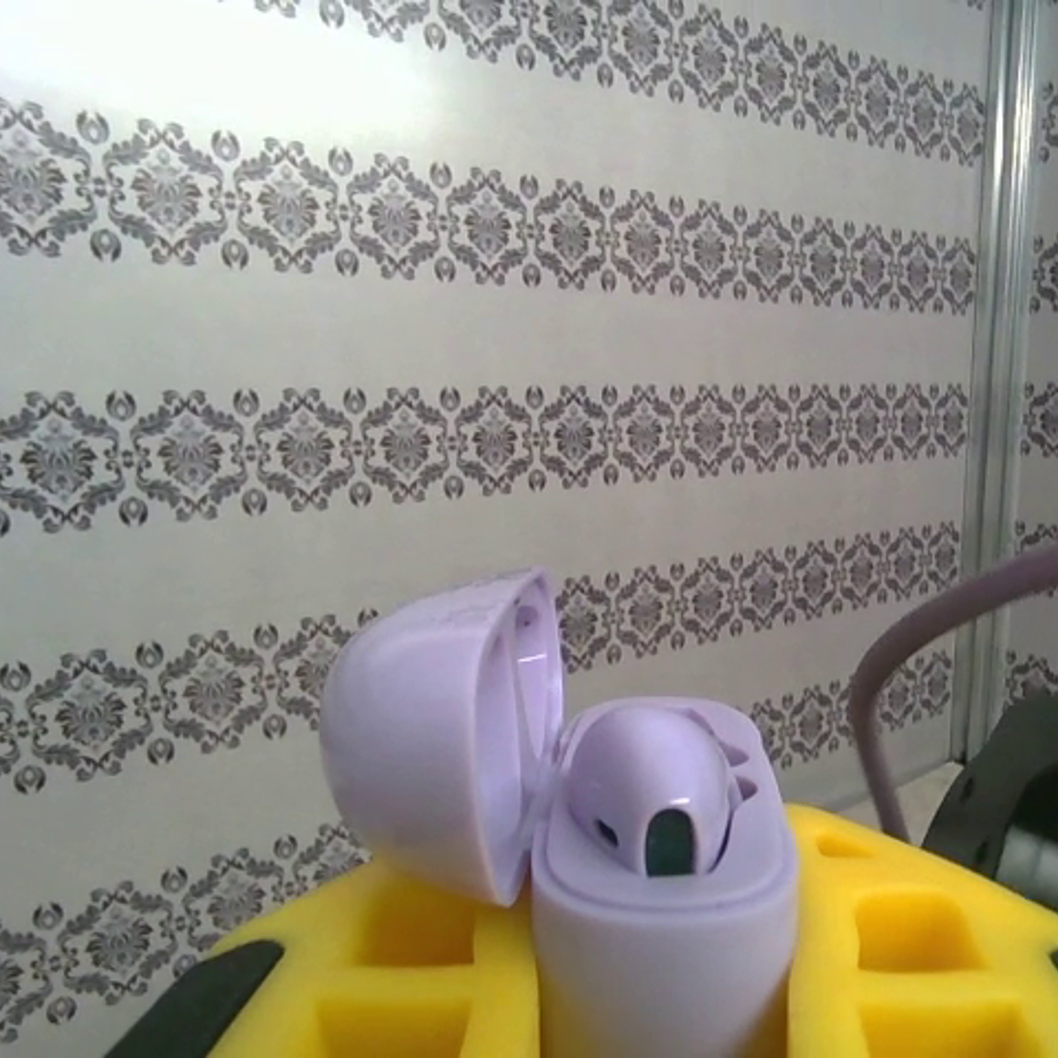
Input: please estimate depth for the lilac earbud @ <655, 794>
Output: The lilac earbud @ <655, 794> sits about 6.5 centimetres away.
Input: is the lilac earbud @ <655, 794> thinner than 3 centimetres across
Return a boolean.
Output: true
